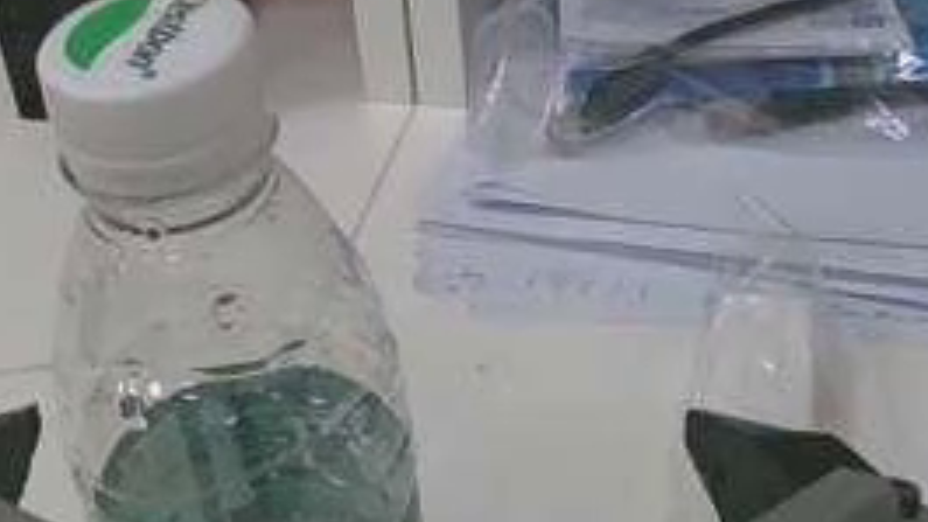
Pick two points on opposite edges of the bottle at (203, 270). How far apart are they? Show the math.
Real size ≈ 4.8 cm
Opposite edges: (60, 277), (361, 263)
Size in the image = √((361 - 60)² + (277 - 263)²) = 301 px
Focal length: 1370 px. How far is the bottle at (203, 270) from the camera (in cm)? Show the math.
Distance from the camera = focal length × real size / size in the image = 1370 × 4.8 / 301 = 21.8 cm
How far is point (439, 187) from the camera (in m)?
0.448
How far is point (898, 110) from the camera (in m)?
0.429
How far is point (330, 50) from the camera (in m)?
0.541
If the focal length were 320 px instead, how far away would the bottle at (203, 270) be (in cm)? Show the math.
Distance from the camera = focal length × real size / size in the image = 320 × 4.8 / 301 = 5.1 cm
